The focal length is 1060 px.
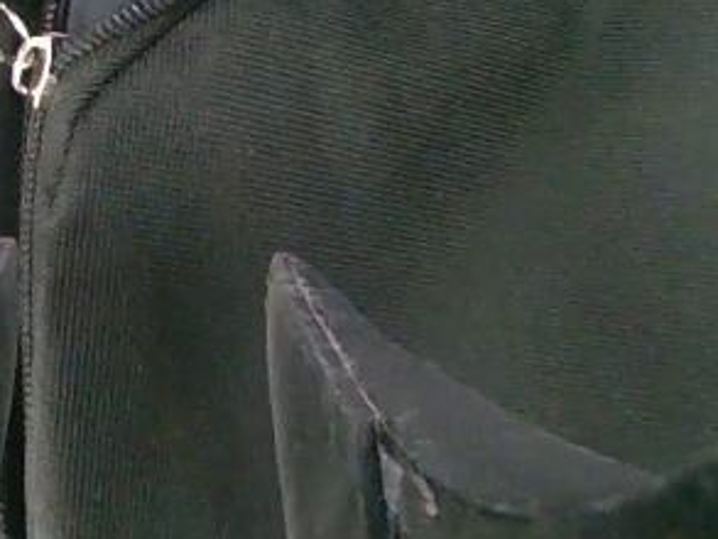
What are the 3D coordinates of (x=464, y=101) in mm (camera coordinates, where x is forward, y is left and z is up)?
(196, -18, 31)

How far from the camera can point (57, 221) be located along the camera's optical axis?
0.586 ft

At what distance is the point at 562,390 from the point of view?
0.649 feet

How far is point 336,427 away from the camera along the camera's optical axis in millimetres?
90

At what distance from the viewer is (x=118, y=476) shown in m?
0.193

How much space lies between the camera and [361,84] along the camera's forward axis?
19.3cm

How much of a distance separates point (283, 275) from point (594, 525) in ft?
0.286

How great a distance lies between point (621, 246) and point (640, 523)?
155 mm

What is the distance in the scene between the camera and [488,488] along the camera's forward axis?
7.1 centimetres

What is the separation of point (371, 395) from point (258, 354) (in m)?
0.103

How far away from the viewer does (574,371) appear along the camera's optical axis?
0.197 metres

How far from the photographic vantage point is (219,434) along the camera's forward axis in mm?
196

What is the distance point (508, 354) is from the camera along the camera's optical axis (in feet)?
0.654

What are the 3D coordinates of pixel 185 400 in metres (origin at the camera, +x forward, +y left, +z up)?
(0.193, 0.032, -0.024)

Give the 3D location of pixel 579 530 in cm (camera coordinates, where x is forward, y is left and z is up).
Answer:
(4.8, -0.9, -1.1)
